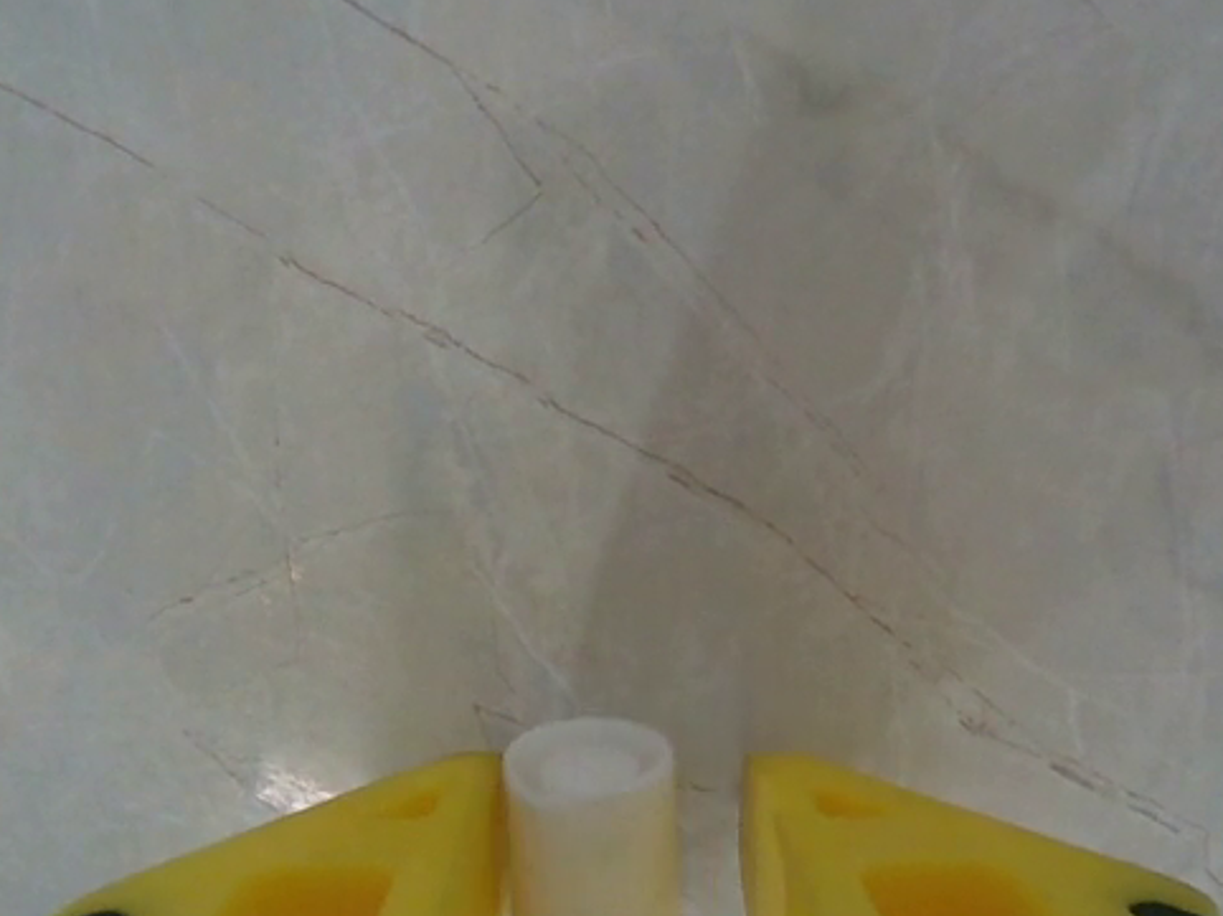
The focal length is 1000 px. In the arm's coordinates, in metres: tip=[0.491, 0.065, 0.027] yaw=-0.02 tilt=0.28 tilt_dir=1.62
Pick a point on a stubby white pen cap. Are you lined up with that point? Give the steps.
Stubby white pen cap: at (589, 833)
Going straight down, the gripper lands at: (625, 806)
Error right in the picture ≈ -0.002 m
Error up in the picture ≈ 0.007 m (measured parallel to the ground, though from here the point appears below the landing spot)
Picture right, in the arm's axes = (cos(yaw), sin(yaw)) = (cos(-0.02), sin(-0.02)) = (1.000, -0.020)
Picture up, in the arm's axes = (-sin(yaw), cos(yaw)) = (0.020, 1.000)
Move = error right * picture right + error up * picture up = -0.002 * (1.000, -0.020) + 0.007 * (0.020, 1.000) = (-0.002, 0.007) m
New position = tip + move = (0.491, 0.065) + (-0.002, 0.007) = (0.489, 0.072) m
Distance to move = sqrt((-0.002)^2 + 0.007^2) = 0.007 m
Lined up (within 0.02 m)? 0.007 < 0.02, so yes
